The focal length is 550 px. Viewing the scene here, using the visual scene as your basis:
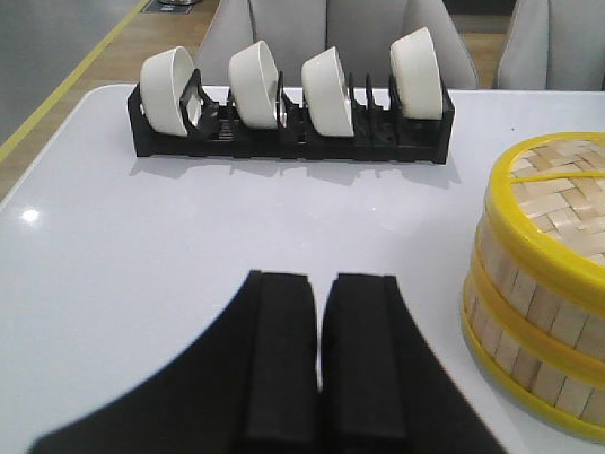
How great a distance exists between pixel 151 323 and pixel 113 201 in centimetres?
20.0

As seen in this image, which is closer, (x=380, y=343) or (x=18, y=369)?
(x=380, y=343)

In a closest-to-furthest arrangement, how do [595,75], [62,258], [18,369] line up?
[18,369]
[62,258]
[595,75]

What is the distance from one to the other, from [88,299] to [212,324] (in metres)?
0.465

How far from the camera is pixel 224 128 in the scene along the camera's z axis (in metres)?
0.748

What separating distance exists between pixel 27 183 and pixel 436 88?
0.497 m

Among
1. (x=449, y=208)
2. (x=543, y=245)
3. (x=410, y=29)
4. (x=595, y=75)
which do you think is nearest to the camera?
(x=543, y=245)

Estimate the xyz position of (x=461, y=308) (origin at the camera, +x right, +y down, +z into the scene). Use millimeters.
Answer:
(145, 74, 508)

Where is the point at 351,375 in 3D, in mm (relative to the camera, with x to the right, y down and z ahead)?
(8, 22, 86)

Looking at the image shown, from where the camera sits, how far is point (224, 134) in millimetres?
728

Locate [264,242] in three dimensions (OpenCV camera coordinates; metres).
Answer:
(-0.040, 0.016, 0.586)

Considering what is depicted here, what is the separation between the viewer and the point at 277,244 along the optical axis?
0.584 m

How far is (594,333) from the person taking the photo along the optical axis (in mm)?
361

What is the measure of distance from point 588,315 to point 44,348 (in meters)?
0.418

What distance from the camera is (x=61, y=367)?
18.27 inches

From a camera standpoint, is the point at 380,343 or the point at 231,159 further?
the point at 231,159

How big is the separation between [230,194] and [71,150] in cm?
23.5

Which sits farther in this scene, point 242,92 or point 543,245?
point 242,92

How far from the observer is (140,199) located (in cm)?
64.5

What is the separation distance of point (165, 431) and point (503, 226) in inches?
14.36

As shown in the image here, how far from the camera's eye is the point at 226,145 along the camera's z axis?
708 millimetres

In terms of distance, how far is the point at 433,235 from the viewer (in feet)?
1.960

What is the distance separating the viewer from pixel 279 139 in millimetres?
705
